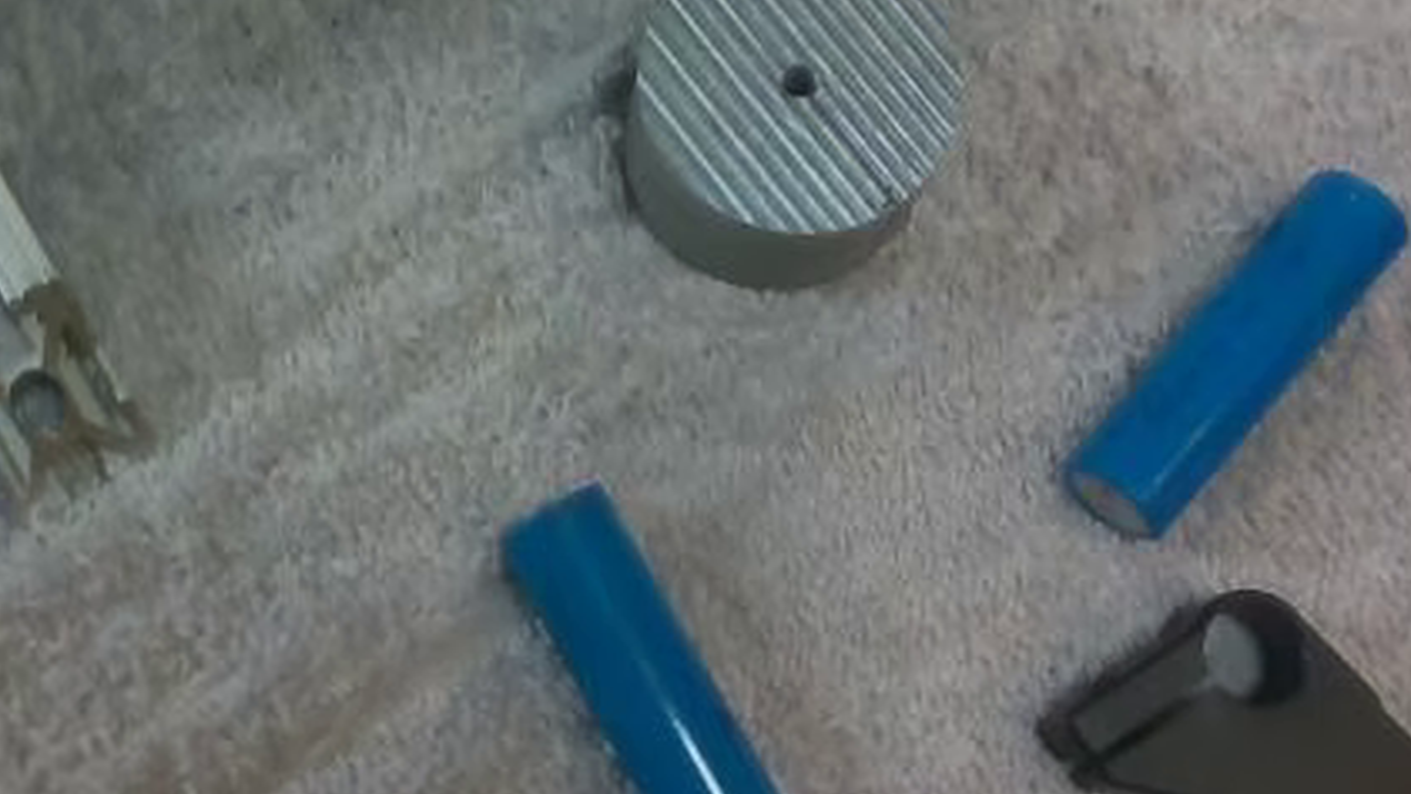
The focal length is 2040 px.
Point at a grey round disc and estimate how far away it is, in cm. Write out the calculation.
Pixel: (792, 118)
Endpoints: (644, 27), (920, 191)
Apparent span = √((920 − 644)² + (191 − 27)²) = 321 px
Physical span ≈ 4.8 cm
Distance from the camera = focal length × physical span ÷ apparent span = 2040 × 4.8 ÷ 321 = 30.5 cm
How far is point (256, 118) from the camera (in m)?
0.335
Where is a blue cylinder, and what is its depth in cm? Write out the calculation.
Pixel: (1305, 273)
Endpoints: (1099, 518), (1377, 188)
Apparent span = √((1377 − 1099)² + (518 − 188)²) = 431 px
Physical span ≈ 6.8 cm
Distance from the camera = focal length × physical span ÷ apparent span = 2040 × 6.8 ÷ 431 = 32.2 cm
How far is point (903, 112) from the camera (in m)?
0.309
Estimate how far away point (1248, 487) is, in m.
0.324
